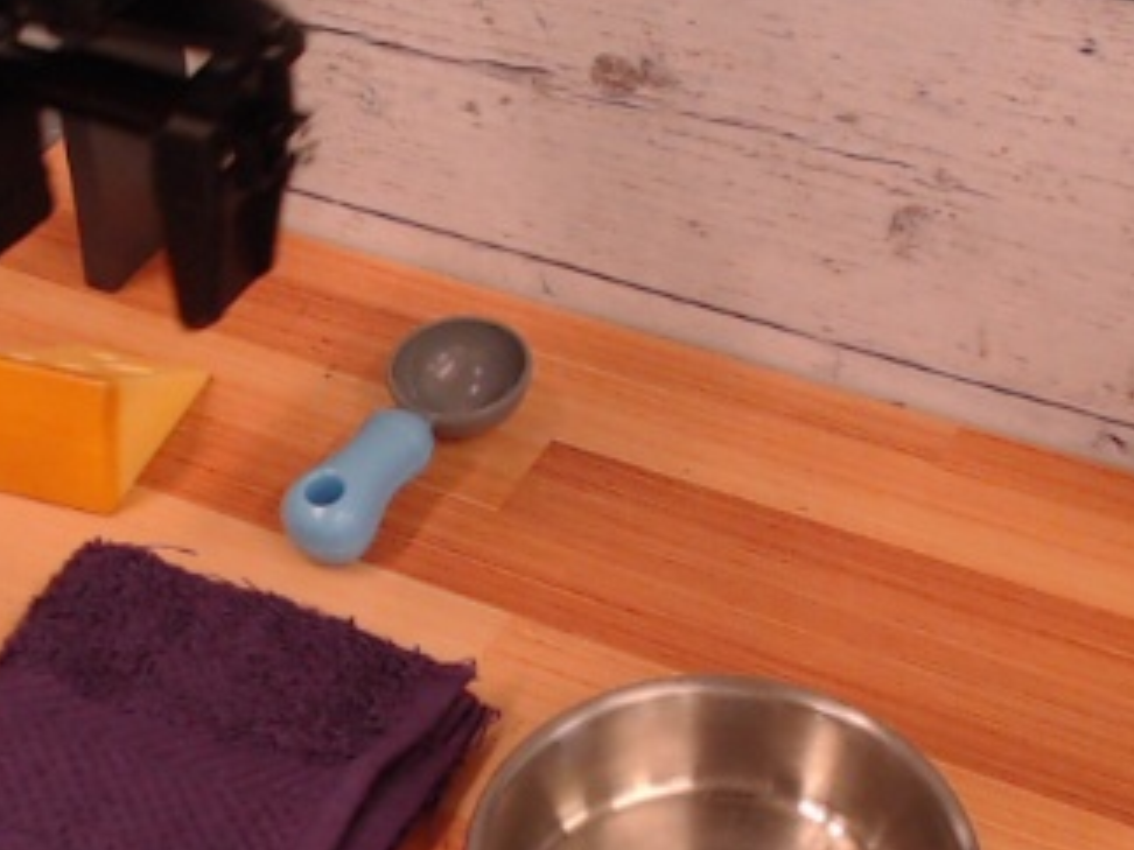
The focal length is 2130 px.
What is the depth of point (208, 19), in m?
0.396
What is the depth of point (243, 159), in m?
0.410
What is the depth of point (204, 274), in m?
0.423
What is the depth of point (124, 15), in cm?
39.7
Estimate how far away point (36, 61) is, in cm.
42.1
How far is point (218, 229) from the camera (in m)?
0.414
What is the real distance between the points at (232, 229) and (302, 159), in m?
0.028
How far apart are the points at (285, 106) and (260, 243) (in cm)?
4.5
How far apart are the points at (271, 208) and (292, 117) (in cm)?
3.2
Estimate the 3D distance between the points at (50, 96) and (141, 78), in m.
0.021
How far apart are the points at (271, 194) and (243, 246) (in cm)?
1.3
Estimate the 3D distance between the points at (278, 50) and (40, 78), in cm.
6.0
